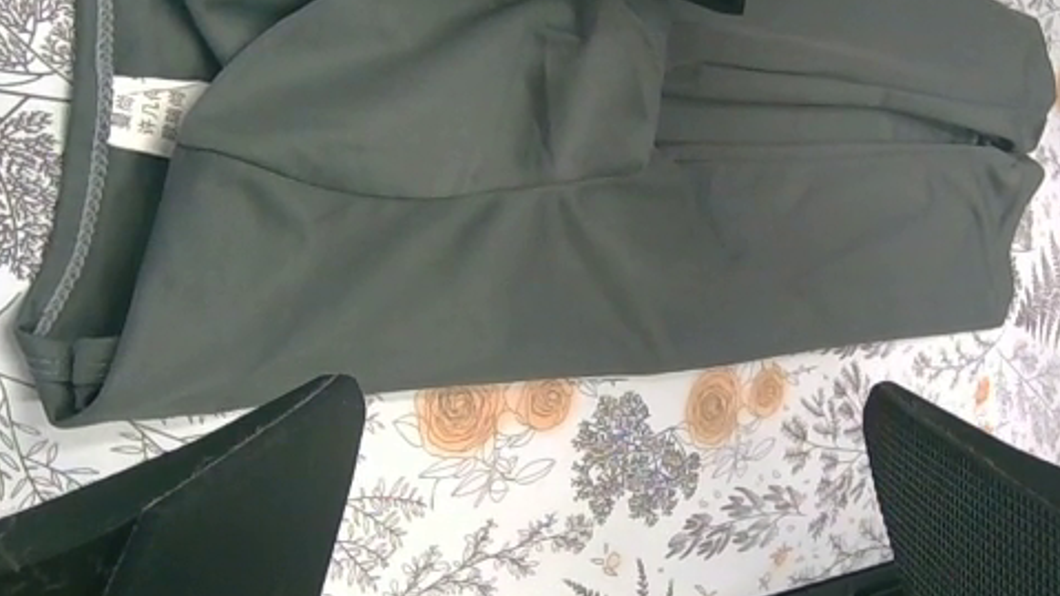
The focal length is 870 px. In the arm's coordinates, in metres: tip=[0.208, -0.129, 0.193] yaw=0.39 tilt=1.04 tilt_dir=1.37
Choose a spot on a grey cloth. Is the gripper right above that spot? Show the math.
Grey cloth: at (470, 160)
Spot straight below the gripper: (250, 316)
Error right in the picture ~ 0.079 m
Error up in the picture ~ 0.051 m
Picture right, in the arm's axes = (cos(yaw), sin(yaw)) = (cos(0.39), sin(0.39)) = (0.925, 0.380)
Picture up, in the arm's axes = (-sin(yaw), cos(yaw)) = (-0.380, 0.925)
Move = error right * picture right + error up * picture up = 0.079 * (0.925, 0.380) + 0.051 * (-0.380, 0.925) = (0.054, 0.077) m
Goal = tip + move = (0.208, -0.129) + (0.054, 0.077) = (0.262, -0.052) m
Distance to move = sqrt(0.054**2 + 0.077**2) = 0.094 m
Lined up (within 0.02 m)? 0.094 >= 0.02, so no
